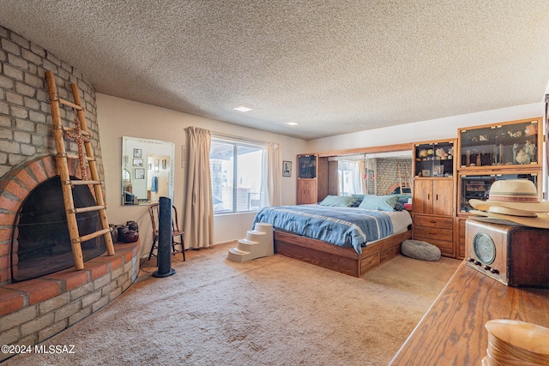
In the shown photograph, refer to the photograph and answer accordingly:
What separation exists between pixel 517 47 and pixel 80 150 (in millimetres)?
4377

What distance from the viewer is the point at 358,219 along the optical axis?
344cm

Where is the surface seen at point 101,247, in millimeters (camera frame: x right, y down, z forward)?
(-1982, 738, 2770)

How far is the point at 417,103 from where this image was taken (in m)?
3.69

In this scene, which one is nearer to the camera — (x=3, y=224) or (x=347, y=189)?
(x=3, y=224)

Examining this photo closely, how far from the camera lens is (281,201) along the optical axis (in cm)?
608

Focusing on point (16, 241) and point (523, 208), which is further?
point (16, 241)

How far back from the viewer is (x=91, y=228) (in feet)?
8.93

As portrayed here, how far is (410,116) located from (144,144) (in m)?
4.59

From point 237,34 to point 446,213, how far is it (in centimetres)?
423

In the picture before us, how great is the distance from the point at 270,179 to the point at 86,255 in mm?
3789

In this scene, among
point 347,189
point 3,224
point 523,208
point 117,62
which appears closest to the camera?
point 523,208

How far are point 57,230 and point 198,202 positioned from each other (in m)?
2.16

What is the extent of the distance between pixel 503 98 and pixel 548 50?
4.61 ft

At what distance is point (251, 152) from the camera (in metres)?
5.58

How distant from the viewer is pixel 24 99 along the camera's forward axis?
7.13ft

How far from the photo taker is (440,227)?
13.6 ft

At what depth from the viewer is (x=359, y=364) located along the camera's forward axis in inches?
64.7

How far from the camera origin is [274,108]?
400cm

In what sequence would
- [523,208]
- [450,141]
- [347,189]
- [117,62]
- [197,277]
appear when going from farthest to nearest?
[347,189] > [450,141] > [197,277] > [117,62] > [523,208]

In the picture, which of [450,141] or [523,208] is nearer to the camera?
[523,208]

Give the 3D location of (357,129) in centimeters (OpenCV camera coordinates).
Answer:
(184, -120, 537)

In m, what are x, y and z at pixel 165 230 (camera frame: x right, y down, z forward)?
(-1.41, 0.61, 3.14)
